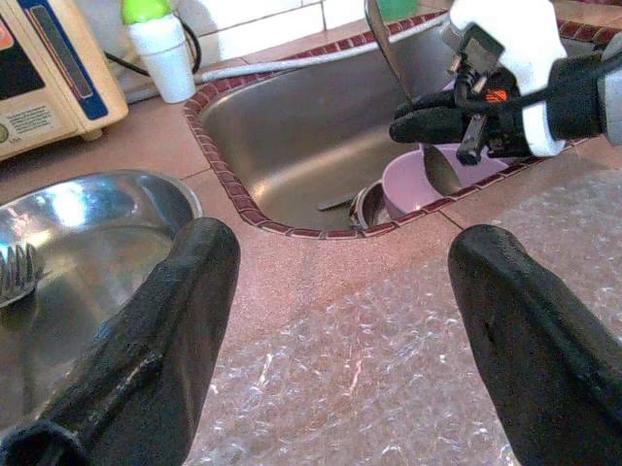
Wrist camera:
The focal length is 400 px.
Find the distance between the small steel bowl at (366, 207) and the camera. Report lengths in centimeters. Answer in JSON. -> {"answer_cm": 44.5}
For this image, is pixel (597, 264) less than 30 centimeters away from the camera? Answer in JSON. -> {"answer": true}
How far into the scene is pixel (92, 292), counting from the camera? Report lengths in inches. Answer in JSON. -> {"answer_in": 9.0}
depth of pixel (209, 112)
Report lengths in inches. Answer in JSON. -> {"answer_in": 16.9}
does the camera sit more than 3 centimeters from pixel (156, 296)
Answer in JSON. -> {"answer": true}
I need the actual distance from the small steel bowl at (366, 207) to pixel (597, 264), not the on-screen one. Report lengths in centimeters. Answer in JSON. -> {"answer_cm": 27.5}
